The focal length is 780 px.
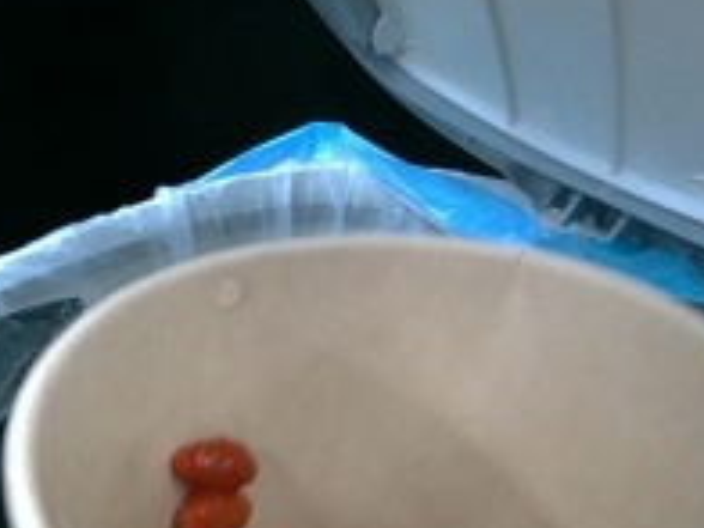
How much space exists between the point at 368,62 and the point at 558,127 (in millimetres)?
64

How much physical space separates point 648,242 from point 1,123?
75.4cm

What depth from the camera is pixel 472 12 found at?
19.7 cm

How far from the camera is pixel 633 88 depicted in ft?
0.590

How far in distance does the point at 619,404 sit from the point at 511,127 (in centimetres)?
14.3

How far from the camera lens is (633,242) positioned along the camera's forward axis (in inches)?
8.43

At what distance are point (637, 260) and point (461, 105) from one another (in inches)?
2.66

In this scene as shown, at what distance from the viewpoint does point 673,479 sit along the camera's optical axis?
0.292 ft

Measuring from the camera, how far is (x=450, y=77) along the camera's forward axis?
0.761 feet

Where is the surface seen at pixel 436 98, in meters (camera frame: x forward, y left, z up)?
(0.240, -0.025, 0.050)

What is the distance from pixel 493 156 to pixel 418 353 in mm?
132

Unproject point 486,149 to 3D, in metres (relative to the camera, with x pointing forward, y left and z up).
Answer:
(0.243, -0.041, 0.035)

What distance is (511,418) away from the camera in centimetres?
12.0

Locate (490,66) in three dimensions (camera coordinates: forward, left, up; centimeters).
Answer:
(21.3, -3.6, 5.2)

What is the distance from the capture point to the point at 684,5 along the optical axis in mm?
150

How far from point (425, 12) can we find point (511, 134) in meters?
0.043

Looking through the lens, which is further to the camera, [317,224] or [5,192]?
[5,192]

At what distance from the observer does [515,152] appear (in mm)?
230

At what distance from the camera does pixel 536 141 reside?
224mm
